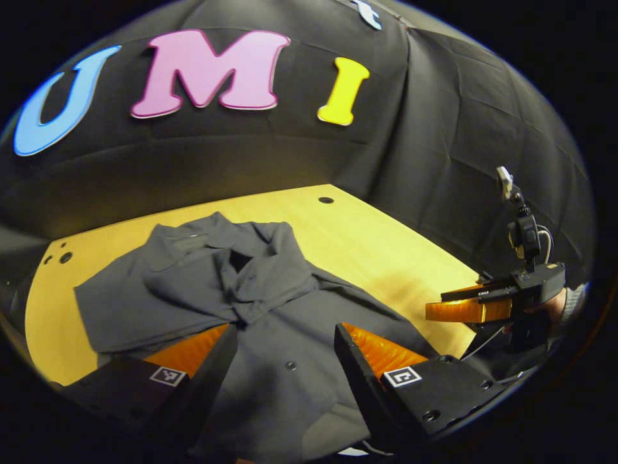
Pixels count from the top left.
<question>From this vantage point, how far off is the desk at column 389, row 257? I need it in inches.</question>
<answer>18.0</answer>
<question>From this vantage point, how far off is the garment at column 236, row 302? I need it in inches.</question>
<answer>9.4</answer>
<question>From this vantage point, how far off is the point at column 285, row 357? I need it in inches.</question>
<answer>8.4</answer>
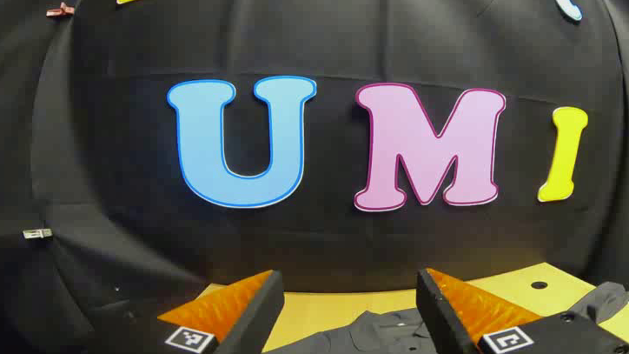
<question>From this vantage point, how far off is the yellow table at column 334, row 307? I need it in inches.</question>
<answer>25.7</answer>
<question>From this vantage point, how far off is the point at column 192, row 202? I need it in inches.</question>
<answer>25.1</answer>
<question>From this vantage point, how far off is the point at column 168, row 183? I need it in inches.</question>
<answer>24.5</answer>
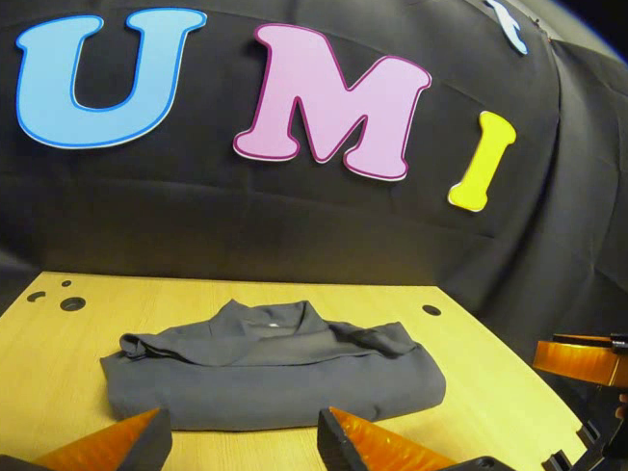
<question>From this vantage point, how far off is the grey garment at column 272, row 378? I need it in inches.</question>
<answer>13.8</answer>
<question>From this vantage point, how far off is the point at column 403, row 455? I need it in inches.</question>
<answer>3.5</answer>
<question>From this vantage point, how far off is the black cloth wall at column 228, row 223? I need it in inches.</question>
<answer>23.2</answer>
